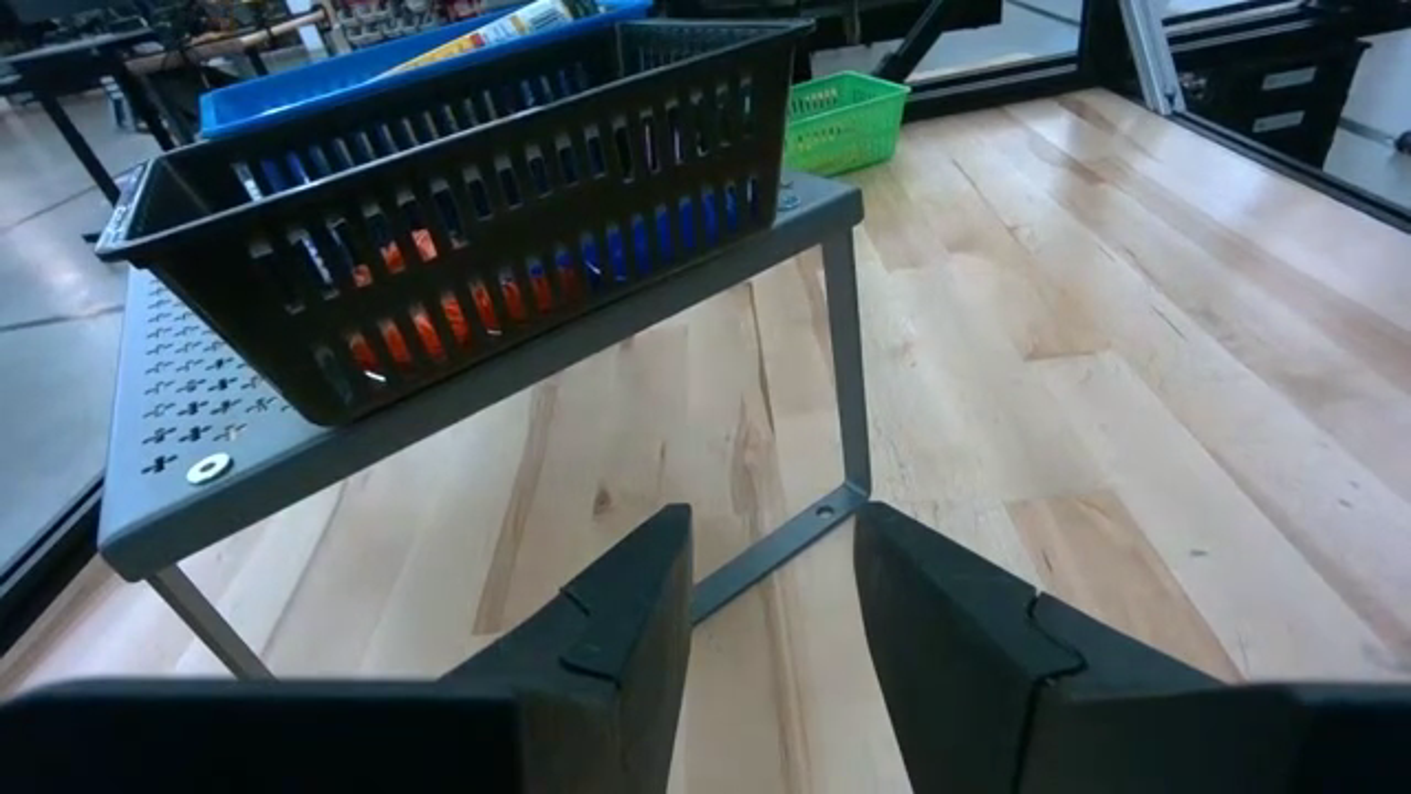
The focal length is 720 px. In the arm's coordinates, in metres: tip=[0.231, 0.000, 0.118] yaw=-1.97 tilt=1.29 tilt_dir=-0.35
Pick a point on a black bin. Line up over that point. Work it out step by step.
Black bin: at (442, 232)
Going straight down, the gripper lands: below the image
Gap right in the image: about -0.062 m
Gap up in the image: about 0.064 m
Image right, in the arm's axes = (cos(yaw), sin(yaw)) = (cos(-1.97), sin(-1.97)) = (-0.389, -0.921)
Image up, in the arm's axes = (-sin(yaw), cos(yaw)) = (0.921, -0.389)
Move = gap right * image right + gap up * image up = -0.062 * (-0.389, -0.921) + 0.064 * (0.921, -0.389) = (0.083, 0.032) m
Target = tip + move = (0.231, 0.000) + (0.083, 0.032) = (0.314, 0.032) m
Length of the move = sqrt(0.083^2 + 0.032^2) = 0.089 m
Lined up before the move (within 0.02 m)? 0.089 >= 0.02, so no
